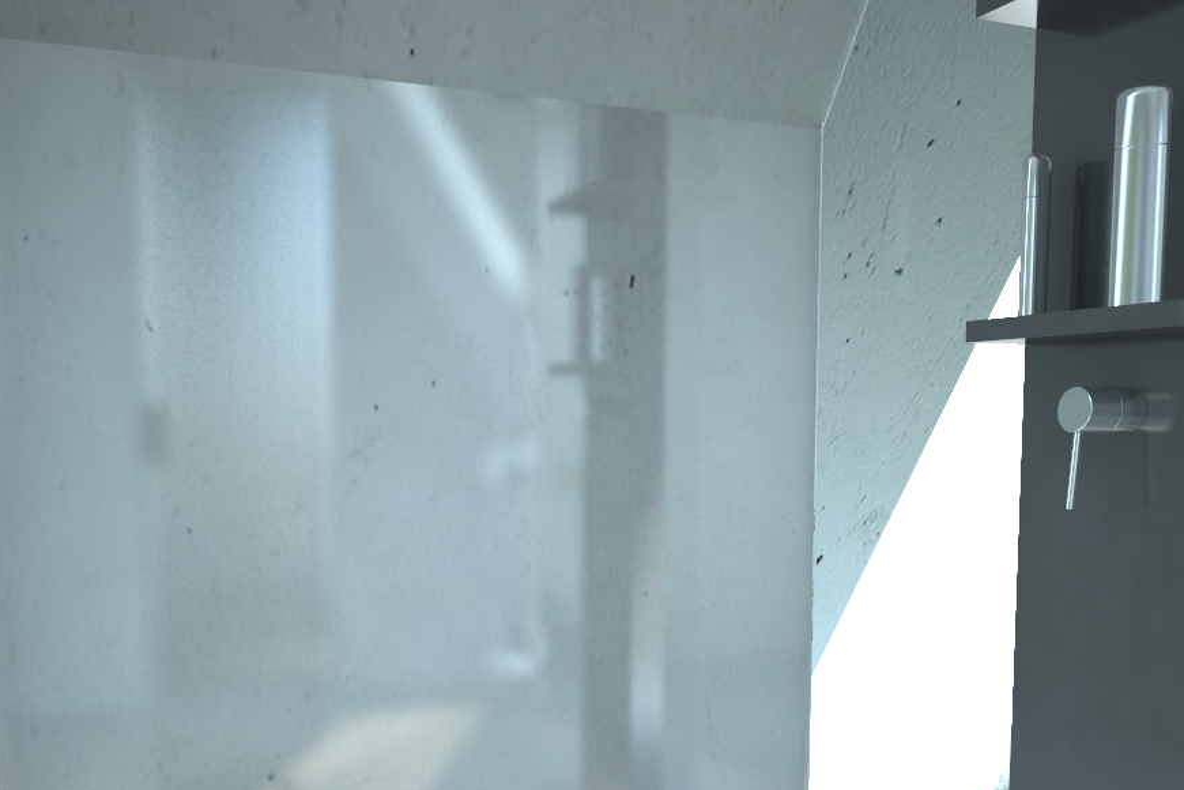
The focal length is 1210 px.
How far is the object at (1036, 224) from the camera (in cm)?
109.4
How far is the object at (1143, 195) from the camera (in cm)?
98.1
